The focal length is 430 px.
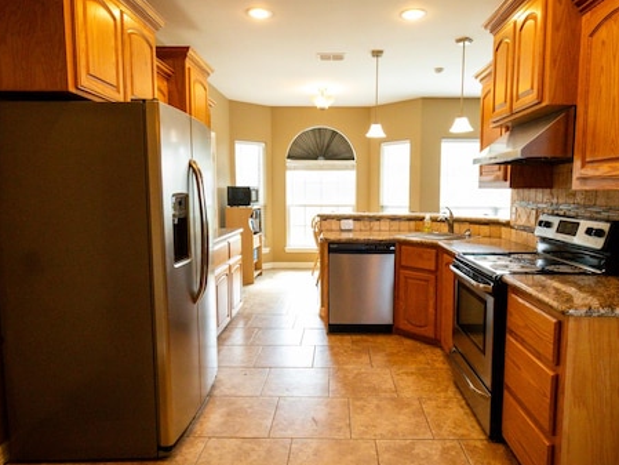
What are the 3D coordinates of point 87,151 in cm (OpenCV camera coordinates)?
(-102, -37, 206)

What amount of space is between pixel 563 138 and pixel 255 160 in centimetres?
537

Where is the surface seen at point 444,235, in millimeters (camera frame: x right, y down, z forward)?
(1233, 27, 3901)

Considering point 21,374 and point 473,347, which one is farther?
point 473,347

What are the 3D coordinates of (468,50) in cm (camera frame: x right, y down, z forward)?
(155, -177, 420)

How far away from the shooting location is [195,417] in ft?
8.34

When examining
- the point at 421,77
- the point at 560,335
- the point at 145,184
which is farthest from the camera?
the point at 421,77

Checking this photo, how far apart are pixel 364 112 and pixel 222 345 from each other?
474 cm

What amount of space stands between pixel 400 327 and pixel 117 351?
2501mm

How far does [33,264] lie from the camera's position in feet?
6.93

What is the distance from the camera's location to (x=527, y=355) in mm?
1897

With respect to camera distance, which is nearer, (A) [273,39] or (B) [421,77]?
(A) [273,39]

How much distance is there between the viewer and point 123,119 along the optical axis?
2041 millimetres

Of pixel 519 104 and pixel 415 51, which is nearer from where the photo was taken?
pixel 519 104

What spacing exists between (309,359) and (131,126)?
2.18m

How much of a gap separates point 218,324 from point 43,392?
5.88ft

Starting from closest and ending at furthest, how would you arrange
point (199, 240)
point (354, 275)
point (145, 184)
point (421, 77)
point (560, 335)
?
point (560, 335), point (145, 184), point (199, 240), point (354, 275), point (421, 77)

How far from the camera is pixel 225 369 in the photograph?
129 inches

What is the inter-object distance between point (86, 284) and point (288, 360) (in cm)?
174

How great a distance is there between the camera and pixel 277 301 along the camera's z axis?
523 centimetres

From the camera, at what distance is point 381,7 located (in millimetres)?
3263

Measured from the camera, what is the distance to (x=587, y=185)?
204 cm

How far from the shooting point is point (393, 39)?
3.95 meters
